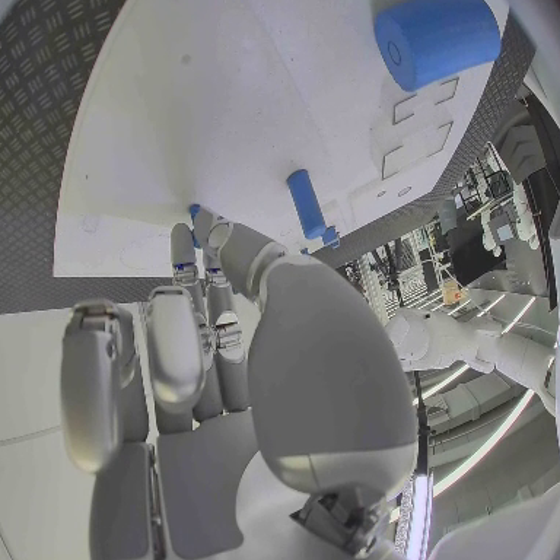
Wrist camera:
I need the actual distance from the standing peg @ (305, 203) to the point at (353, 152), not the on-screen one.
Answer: The distance is about 2.3 inches.
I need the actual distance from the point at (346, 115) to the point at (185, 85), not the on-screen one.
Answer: The distance is about 3.7 inches.
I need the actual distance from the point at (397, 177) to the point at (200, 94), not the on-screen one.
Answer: The distance is about 8.3 inches.
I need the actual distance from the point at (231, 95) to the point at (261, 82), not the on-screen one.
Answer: The distance is about 0.6 inches.
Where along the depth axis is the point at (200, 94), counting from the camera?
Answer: Roughly 2.7 inches.
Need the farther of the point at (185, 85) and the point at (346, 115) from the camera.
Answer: I'd go with the point at (346, 115).
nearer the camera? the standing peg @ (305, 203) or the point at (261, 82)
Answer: the point at (261, 82)
